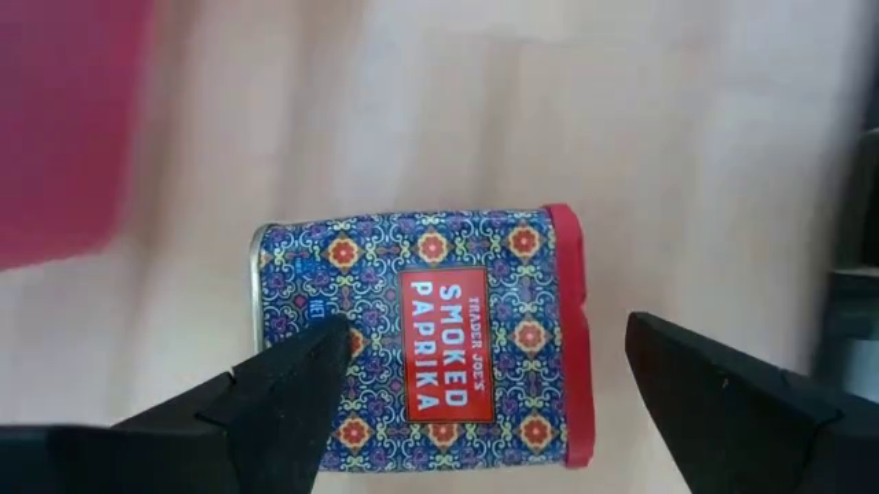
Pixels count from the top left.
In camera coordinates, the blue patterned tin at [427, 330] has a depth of 10.8 centimetres.
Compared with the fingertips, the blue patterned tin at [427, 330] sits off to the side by 1.4 centimetres left.
